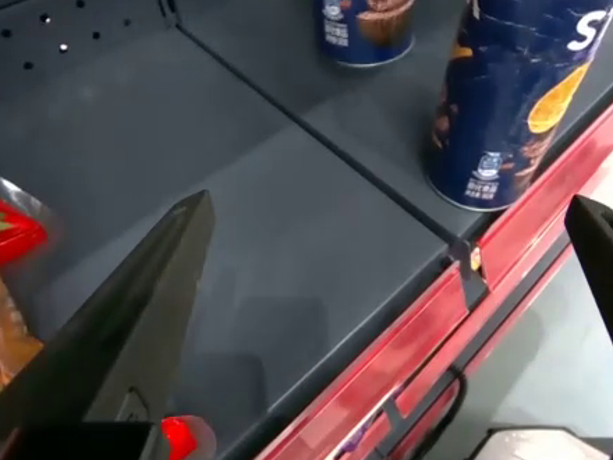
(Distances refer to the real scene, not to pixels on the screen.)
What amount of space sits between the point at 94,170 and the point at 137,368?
0.234 metres

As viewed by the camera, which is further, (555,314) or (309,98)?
(555,314)

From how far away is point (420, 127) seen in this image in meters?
0.297

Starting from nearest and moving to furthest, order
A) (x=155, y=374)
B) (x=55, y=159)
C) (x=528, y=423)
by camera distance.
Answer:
(x=155, y=374) → (x=55, y=159) → (x=528, y=423)

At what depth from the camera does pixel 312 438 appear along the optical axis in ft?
0.700

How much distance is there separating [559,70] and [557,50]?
1.0 centimetres

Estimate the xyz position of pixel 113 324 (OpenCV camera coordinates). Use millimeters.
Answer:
(-34, 17, 87)

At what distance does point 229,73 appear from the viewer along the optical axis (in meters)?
0.337

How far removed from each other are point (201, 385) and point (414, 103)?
0.219 meters

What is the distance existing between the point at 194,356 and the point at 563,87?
0.698 ft

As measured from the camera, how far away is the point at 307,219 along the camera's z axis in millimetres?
263

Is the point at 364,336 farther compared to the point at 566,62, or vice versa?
the point at 364,336

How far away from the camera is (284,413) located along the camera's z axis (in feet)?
0.687

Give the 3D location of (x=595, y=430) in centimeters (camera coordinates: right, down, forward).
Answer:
(69.5, 48.3, 103.1)

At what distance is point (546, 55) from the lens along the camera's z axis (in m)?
0.185

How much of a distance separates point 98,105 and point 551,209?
1.022 ft

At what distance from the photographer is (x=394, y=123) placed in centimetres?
29.9

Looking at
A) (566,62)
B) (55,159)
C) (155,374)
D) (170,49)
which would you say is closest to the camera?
(155,374)

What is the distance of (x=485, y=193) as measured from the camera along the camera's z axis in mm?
246

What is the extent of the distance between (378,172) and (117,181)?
0.155 meters

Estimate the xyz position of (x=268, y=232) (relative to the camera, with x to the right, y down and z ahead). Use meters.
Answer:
(-0.021, 0.001, 0.260)

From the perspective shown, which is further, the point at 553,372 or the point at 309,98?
the point at 553,372

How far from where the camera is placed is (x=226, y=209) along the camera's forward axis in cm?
27.0
